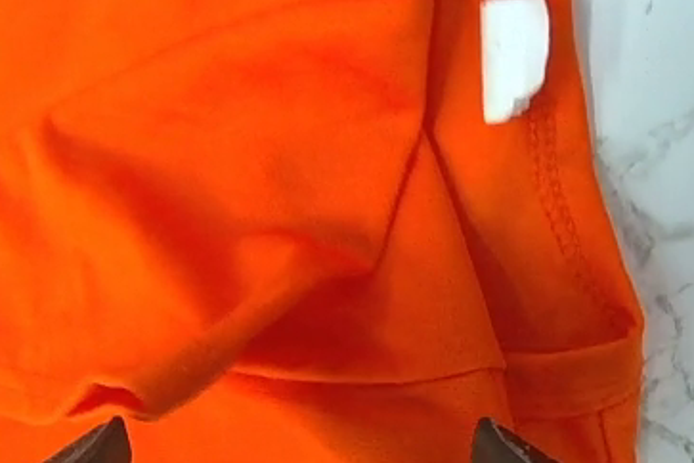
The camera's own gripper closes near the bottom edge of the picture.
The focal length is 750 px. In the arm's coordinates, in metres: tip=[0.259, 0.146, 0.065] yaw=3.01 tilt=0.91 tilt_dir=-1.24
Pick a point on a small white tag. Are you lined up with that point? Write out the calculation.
Small white tag: at (513, 16)
Where the gripper would land if lowered straight down: (373, 415)
Error right in the picture ≈ 0.030 m
Error up in the picture ≈ 0.091 m
Picture right, in the arm's axes = (cos(yaw), sin(yaw)) = (cos(3.01), sin(3.01)) = (-0.991, 0.131)
Picture up, in the arm's axes = (-sin(yaw), cos(yaw)) = (-0.131, -0.991)
Move = error right × picture right + error up × picture up = 0.030 × (-0.991, 0.131) + 0.091 × (-0.131, -0.991) = (-0.042, -0.086) m
Target = tip + move = (0.259, 0.146) + (-0.042, -0.086) = (0.217, 0.060) m
Length of the move = √((-0.042)² + (-0.086)²) = 0.096 m
Lined up (within 0.02 m)? 0.096 ≥ 0.02, so no
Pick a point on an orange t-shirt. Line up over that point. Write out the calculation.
Orange t-shirt: at (71, 154)
Where the gripper would land if lowered straight down: (373, 415)
Error right in the picture ≈ -0.089 m
Error up in the picture ≈ 0.068 m
Picture right, in the arm's axes = (cos(yaw), sin(yaw)) = (cos(3.01), sin(3.01)) = (-0.991, 0.131)
Picture up, in the arm's axes = (-sin(yaw), cos(yaw)) = (-0.131, -0.991)
Move = error right × picture right + error up × picture up = -0.089 × (-0.991, 0.131) + 0.068 × (-0.131, -0.991) = (0.079, -0.079) m
Target = tip + move = (0.259, 0.146) + (0.079, -0.079) = (0.338, 0.067) m
Length of the move = √(0.079² + (-0.079)²) = 0.112 m
Lined up before the move (within 0.02 m)? 0.112 ≥ 0.02, so no
